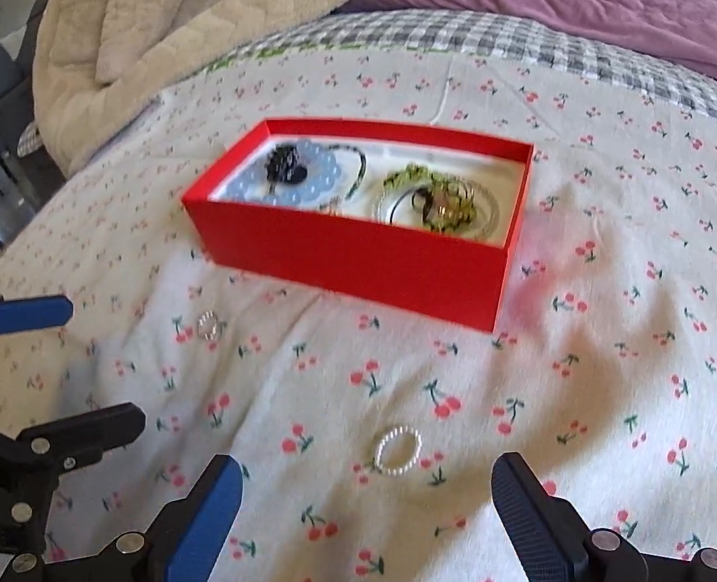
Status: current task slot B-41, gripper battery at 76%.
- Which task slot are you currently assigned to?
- Slot B-41
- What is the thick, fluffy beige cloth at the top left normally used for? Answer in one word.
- Warmth
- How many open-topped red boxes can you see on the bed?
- One
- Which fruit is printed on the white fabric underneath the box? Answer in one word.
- Cherries
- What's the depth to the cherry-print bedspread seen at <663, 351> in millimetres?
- 152 mm
